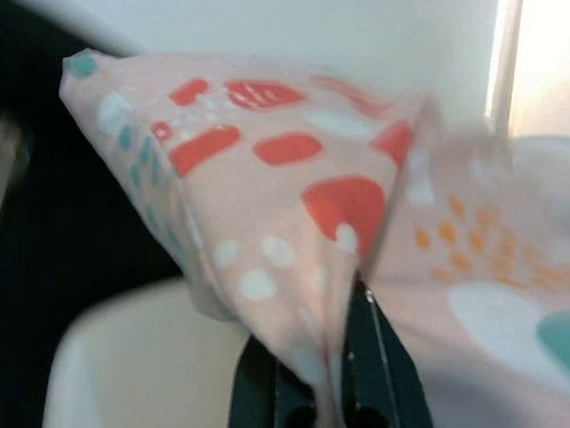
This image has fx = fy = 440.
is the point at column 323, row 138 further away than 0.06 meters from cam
Yes.

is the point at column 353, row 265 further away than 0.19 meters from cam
No.

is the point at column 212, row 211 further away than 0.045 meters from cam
Yes.

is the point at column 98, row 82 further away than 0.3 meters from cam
No.

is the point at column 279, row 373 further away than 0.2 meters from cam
No.

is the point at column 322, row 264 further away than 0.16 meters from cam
No.

